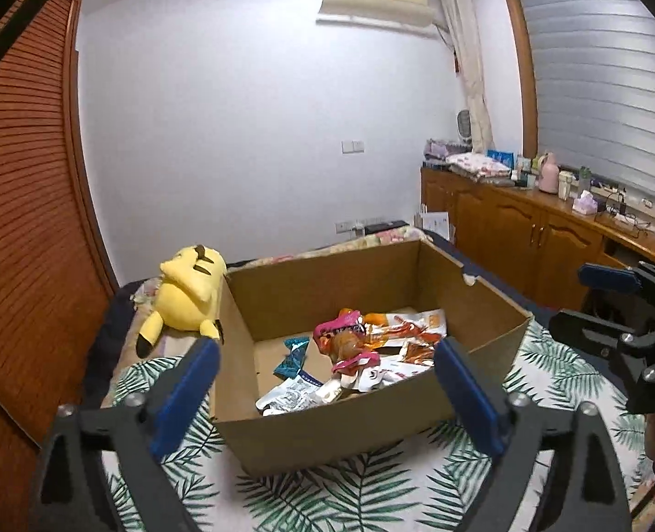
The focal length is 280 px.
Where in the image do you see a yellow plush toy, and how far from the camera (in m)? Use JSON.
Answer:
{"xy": [188, 291], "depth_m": 0.795}

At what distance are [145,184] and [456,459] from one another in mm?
2078

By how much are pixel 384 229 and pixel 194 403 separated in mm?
2138

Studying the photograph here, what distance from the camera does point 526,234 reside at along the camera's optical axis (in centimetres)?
126.2

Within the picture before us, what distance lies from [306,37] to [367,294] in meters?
1.925

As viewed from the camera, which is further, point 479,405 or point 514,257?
point 514,257

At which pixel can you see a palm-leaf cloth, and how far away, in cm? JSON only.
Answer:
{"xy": [353, 498], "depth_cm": 19.9}

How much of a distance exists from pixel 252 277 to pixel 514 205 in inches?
59.54

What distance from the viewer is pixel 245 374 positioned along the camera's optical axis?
0.988 feet

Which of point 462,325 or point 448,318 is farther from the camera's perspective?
point 448,318

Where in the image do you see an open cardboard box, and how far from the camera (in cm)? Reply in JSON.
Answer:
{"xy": [330, 435], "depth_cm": 20.2}

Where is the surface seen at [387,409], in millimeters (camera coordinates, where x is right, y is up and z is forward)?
(49, -117, 206)

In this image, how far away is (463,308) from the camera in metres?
0.341

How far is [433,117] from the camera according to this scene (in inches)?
77.26

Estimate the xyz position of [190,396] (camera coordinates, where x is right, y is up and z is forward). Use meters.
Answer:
(-0.045, -0.043, 0.079)

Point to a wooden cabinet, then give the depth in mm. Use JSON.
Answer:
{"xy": [532, 229], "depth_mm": 1208}

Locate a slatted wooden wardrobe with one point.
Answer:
[17, 213]

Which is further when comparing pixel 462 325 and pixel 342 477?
pixel 462 325

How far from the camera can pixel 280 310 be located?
40.6 centimetres

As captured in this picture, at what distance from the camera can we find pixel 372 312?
1.491 ft

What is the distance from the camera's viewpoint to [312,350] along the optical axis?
1.304 feet

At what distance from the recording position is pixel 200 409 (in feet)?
0.983
